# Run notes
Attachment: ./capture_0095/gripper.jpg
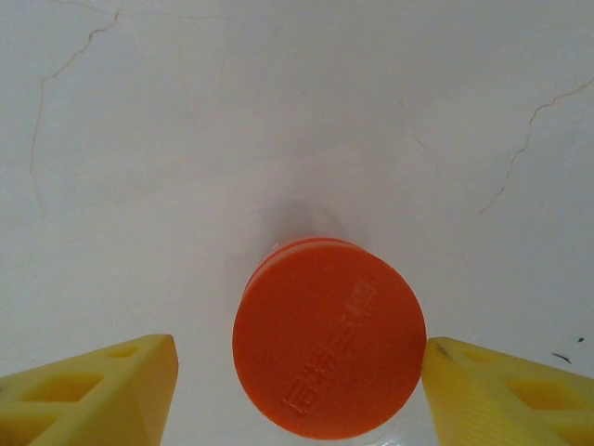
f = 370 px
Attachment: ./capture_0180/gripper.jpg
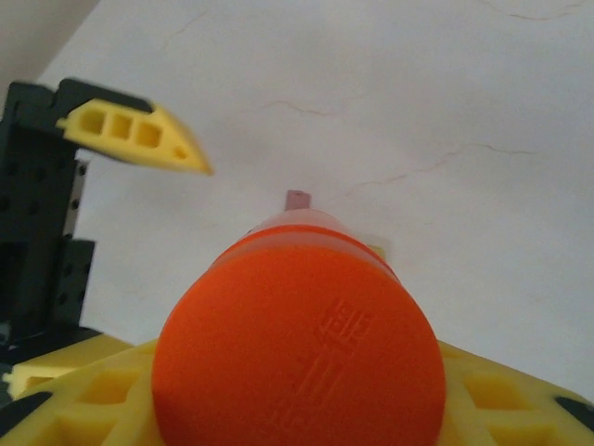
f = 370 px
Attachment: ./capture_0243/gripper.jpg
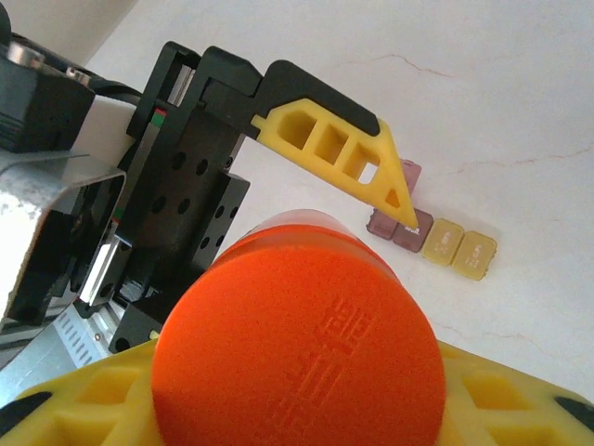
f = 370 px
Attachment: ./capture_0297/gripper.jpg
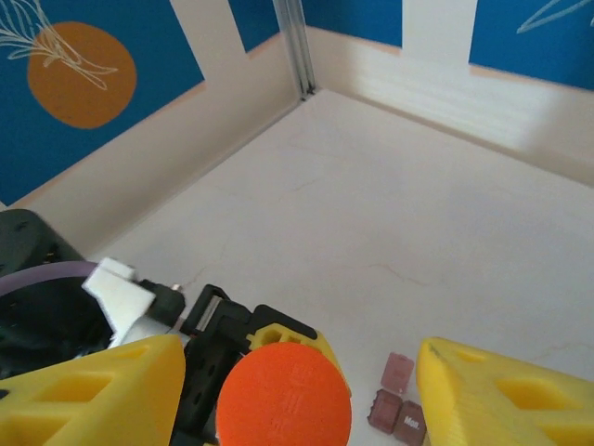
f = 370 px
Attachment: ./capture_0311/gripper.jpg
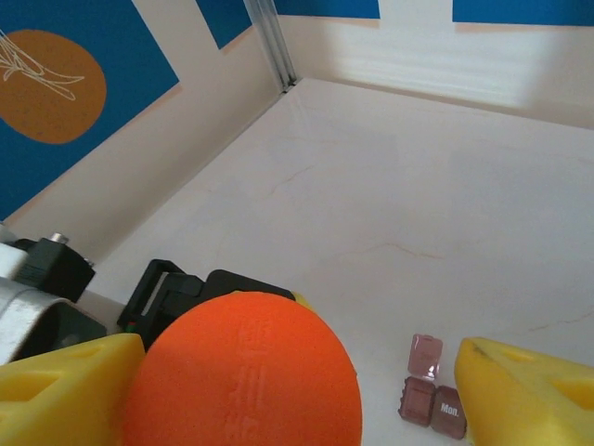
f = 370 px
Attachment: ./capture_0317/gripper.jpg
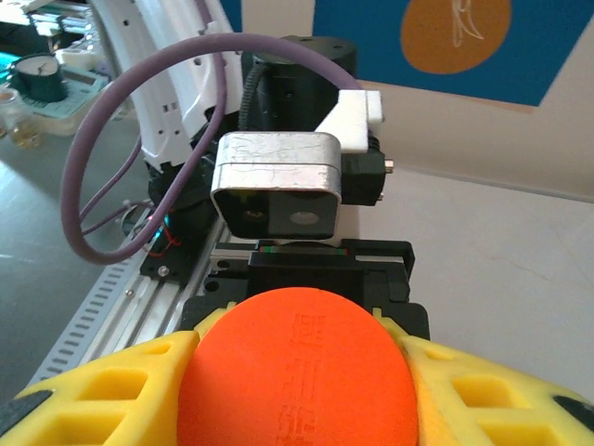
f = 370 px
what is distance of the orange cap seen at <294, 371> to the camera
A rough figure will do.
72mm.
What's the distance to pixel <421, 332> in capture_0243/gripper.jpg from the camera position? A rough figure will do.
61mm.
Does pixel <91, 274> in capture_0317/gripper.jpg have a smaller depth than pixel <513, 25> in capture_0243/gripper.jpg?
No.
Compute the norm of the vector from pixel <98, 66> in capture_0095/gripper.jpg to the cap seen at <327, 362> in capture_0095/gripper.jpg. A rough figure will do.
196mm.
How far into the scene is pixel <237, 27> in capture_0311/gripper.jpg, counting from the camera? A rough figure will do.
739mm.
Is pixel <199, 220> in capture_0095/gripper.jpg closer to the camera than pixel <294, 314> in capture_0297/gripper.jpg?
Yes.
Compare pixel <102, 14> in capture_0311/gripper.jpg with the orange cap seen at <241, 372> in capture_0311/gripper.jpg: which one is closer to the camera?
The orange cap seen at <241, 372> in capture_0311/gripper.jpg.
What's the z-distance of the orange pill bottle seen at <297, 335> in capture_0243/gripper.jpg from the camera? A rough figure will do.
61mm.
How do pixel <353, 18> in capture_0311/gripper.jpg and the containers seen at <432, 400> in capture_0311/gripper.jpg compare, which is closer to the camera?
The containers seen at <432, 400> in capture_0311/gripper.jpg.
